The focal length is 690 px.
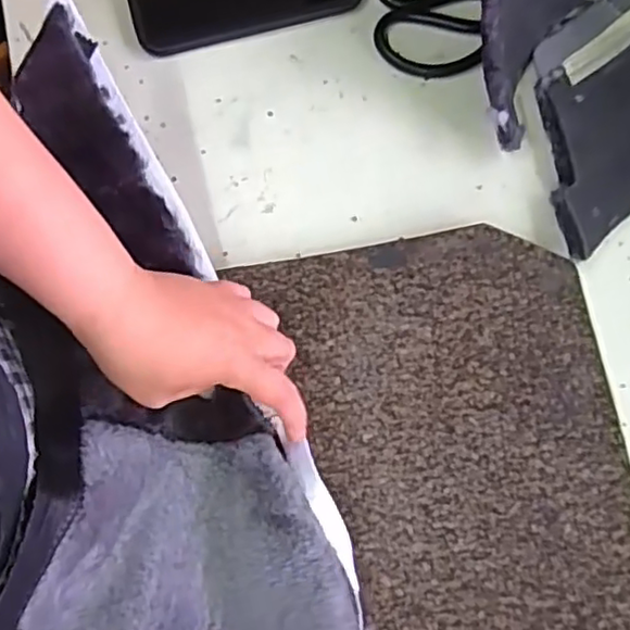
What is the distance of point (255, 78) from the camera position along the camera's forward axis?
0.50m

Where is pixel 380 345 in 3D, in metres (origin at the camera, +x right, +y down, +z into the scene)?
(0.042, 0.020, 0.459)

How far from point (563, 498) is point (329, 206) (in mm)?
242

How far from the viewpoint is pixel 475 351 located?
46.1cm

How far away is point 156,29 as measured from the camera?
19.74 inches

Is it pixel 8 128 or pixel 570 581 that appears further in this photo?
pixel 570 581

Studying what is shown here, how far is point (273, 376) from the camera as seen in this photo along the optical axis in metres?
0.40

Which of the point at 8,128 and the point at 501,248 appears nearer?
the point at 8,128

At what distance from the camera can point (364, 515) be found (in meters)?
0.44

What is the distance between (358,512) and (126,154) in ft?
0.86

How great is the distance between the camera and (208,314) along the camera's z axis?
38.0cm

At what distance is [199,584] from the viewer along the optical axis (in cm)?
41.5

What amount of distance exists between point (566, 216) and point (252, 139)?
0.737 ft

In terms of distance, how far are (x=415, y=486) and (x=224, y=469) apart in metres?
0.12

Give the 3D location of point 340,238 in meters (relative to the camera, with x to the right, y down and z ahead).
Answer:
(0.017, -0.054, 0.487)

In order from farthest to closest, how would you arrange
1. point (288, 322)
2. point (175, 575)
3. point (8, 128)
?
point (288, 322), point (175, 575), point (8, 128)

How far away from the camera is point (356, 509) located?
44.2cm

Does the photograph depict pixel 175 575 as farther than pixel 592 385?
No

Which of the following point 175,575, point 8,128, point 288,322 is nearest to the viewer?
point 8,128

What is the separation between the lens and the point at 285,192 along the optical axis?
0.49 m

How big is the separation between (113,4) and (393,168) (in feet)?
0.81

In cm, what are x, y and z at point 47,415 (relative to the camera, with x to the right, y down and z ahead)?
(-18.7, 7.0, 47.7)

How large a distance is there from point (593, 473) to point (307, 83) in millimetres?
329
